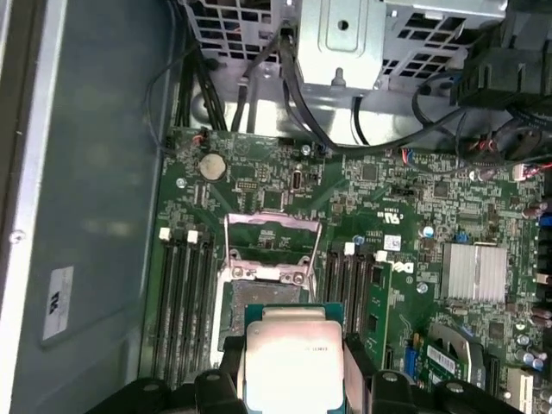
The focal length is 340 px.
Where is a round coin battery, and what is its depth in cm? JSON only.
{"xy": [212, 165], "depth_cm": 26.2}
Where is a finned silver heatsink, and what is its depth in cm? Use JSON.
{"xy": [474, 272], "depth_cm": 25.6}
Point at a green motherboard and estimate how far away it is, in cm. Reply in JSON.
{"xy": [379, 198], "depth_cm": 26.9}
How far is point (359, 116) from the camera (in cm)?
28.6
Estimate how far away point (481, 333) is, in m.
0.264
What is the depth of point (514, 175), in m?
0.272
